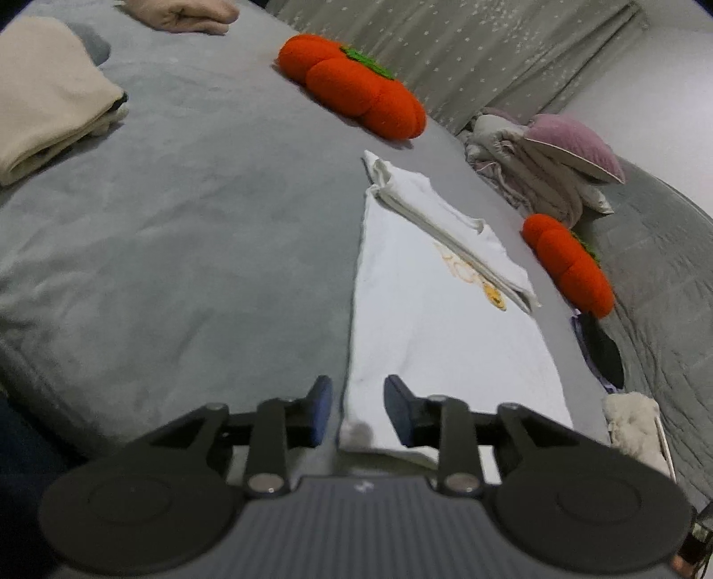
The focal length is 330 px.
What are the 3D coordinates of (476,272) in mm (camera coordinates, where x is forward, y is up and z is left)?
(461, 50, -161)

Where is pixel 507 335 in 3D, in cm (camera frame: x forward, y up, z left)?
(39.9, -3.6, -18.3)

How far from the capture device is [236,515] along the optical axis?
49mm

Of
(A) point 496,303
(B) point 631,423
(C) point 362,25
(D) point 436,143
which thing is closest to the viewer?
(A) point 496,303

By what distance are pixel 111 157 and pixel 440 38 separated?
258.2 centimetres

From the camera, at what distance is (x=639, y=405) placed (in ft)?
1.732

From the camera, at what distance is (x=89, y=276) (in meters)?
0.135

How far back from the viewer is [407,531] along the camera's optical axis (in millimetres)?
47

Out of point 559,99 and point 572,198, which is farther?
point 559,99

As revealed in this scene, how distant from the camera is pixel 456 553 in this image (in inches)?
1.59

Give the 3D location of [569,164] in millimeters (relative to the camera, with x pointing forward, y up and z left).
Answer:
(985, 534, -765)

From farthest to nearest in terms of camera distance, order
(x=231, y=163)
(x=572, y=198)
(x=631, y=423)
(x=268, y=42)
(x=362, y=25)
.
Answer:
(x=362, y=25) > (x=572, y=198) > (x=268, y=42) > (x=631, y=423) > (x=231, y=163)

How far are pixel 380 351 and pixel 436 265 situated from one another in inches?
7.14

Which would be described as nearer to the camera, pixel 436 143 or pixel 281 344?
pixel 281 344

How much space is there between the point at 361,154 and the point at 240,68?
27.9cm

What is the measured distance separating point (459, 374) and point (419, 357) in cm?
4.8

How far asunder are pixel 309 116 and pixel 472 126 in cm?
223.6

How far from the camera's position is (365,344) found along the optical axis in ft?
0.781

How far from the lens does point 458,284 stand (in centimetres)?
39.4

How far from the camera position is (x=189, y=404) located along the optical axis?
14.2cm

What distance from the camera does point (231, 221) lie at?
0.228m

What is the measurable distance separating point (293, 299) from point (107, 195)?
15.6 centimetres

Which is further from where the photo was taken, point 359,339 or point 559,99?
point 559,99
